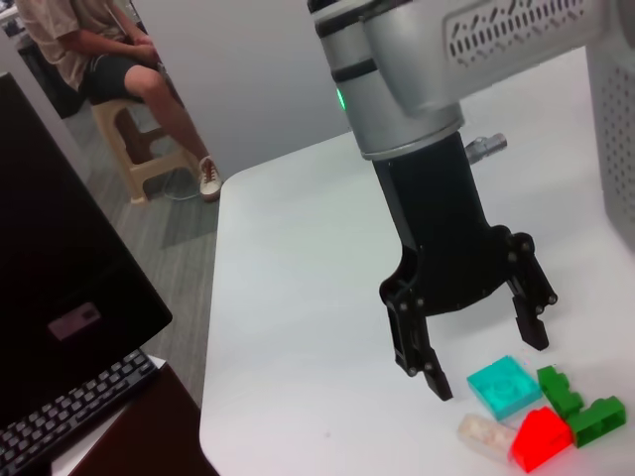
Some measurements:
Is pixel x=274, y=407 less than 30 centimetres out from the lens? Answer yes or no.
no
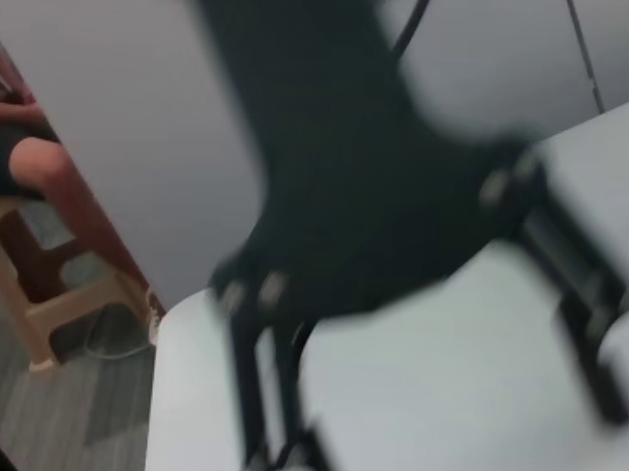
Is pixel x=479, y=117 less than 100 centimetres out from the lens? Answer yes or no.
yes
